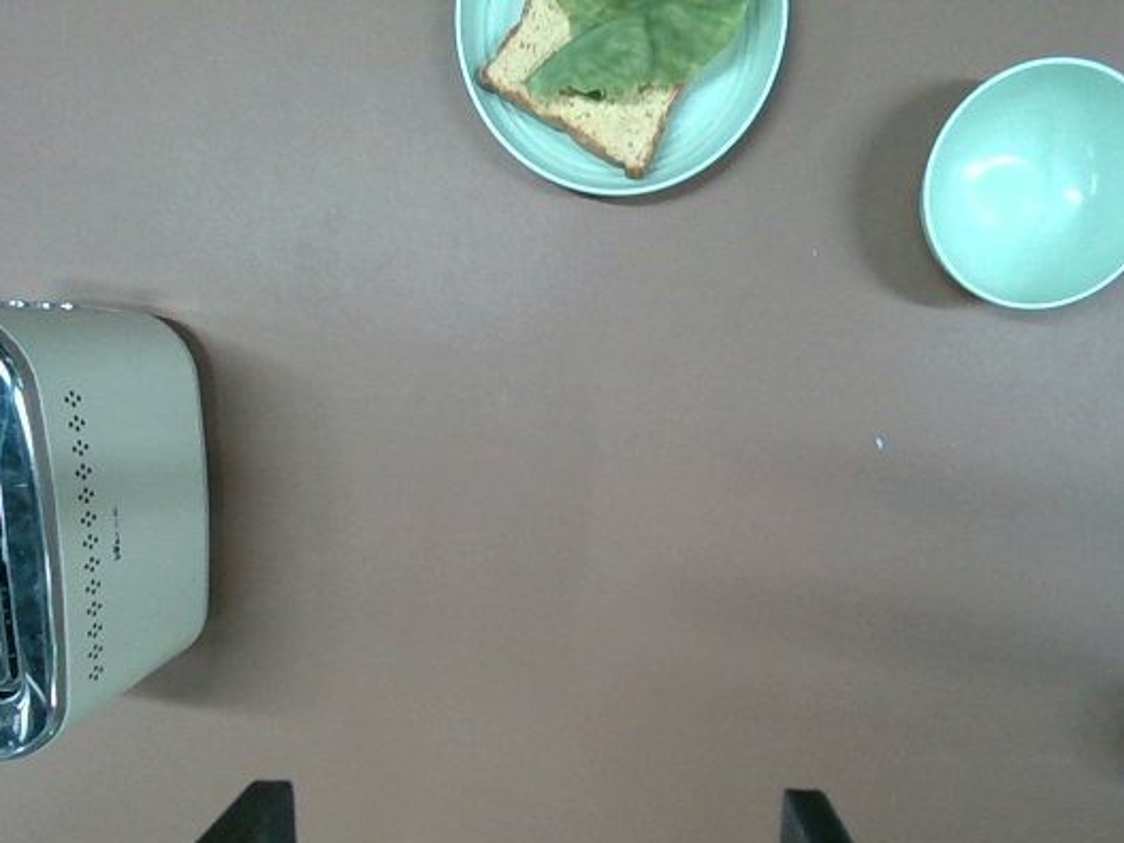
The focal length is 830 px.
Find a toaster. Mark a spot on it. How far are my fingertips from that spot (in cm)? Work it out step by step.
Where the fingertips would meet: at (539, 834), depth: about 16.4 cm
Toaster: at (56, 564), depth: about 44.1 cm
Forward = object depth - fingertip depth = 44.1 - 16.4 = 27.7 cm
Right of the fingertips: about -27.7 cm
Down from the fingertips: about -3.9 cm
Total distance = sqrt(forward^2 + right^2 + down^2) = sqrt(27.7^2 + (-27.7)^2 + (-3.9)^2) = 39.4 cm
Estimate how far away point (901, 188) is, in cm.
52.2
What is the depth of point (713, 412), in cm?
56.1
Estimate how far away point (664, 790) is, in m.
0.624
